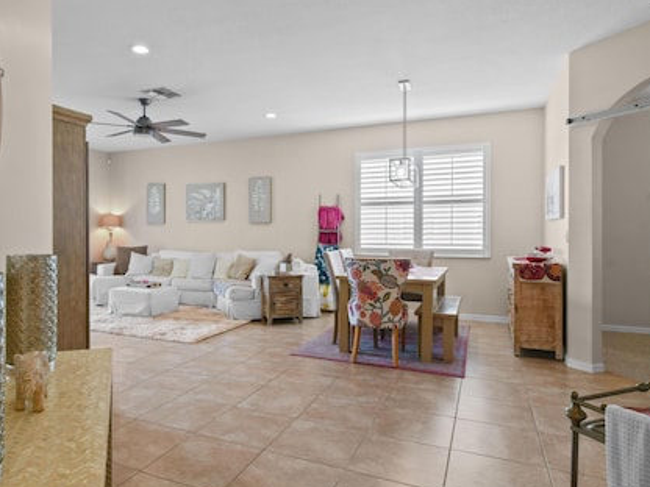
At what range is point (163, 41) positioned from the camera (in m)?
3.47

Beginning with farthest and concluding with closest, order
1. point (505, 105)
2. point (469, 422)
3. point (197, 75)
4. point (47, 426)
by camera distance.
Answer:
point (505, 105) → point (197, 75) → point (469, 422) → point (47, 426)

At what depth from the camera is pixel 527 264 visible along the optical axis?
14.1 feet

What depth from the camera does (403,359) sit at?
13.5ft

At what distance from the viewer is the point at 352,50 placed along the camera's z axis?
3829 millimetres

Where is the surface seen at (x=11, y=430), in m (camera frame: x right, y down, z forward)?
(-0.67, 0.40, 0.88)

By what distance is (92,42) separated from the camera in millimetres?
3425

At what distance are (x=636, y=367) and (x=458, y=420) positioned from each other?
2267 millimetres

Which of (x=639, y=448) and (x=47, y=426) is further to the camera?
(x=639, y=448)

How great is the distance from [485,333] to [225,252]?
4.18 m

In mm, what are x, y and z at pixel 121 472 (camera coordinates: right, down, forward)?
(-985, 1101, 2045)

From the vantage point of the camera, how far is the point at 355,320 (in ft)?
13.2

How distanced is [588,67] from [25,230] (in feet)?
14.1

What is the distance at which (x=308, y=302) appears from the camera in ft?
19.7

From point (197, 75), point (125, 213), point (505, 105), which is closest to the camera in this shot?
point (197, 75)

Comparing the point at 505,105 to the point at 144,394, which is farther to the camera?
the point at 505,105

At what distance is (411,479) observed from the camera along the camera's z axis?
2147mm

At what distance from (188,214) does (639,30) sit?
21.0 feet

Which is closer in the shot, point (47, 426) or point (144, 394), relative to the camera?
point (47, 426)

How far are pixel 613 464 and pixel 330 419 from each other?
5.45 feet

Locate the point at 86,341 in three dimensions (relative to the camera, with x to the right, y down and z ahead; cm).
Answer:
(-136, 56, 239)

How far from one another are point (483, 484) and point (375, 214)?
4661mm

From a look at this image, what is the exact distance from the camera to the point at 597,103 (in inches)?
153
